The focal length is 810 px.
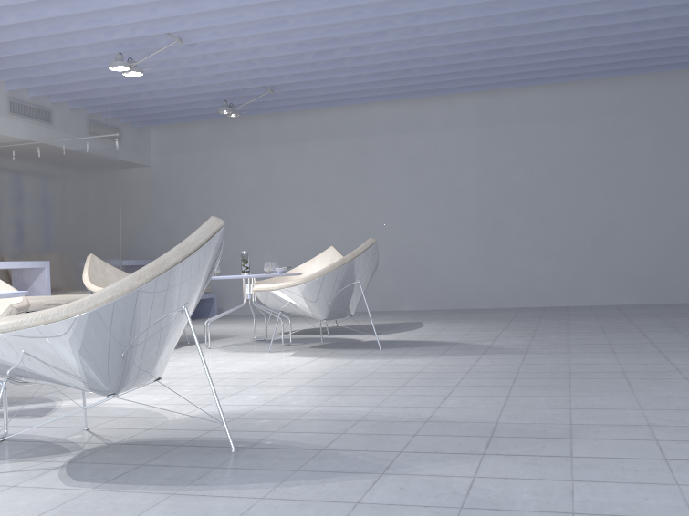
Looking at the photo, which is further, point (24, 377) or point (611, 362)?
point (611, 362)

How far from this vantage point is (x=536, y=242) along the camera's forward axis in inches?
369

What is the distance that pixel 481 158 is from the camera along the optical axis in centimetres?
952

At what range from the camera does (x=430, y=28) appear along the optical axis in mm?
6759

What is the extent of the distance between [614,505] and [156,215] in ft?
30.7

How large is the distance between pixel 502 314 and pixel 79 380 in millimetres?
6488

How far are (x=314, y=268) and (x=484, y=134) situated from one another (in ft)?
10.8

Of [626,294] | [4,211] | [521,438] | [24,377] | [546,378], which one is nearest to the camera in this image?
[24,377]

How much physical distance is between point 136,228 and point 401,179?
3629 millimetres

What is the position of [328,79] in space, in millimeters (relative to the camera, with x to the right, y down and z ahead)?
(-164, -1861, 8444)

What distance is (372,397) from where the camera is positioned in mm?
3514

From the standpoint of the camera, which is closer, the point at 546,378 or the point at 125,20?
the point at 546,378

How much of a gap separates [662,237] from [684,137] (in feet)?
3.65

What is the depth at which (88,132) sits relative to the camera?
9.20m

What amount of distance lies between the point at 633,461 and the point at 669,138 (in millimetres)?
7488

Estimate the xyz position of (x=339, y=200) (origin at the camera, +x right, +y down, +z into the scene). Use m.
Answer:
(-0.07, -0.71, 9.98)

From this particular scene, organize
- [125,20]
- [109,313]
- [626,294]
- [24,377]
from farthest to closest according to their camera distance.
[626,294]
[125,20]
[24,377]
[109,313]

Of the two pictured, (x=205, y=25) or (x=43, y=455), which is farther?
(x=205, y=25)

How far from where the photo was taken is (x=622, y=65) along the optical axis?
8.36 m

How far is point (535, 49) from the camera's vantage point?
7563mm

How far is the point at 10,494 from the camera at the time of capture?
2.16 meters

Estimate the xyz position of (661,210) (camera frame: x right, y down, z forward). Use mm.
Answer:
(3463, -525, 9024)

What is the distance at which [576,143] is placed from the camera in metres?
9.25
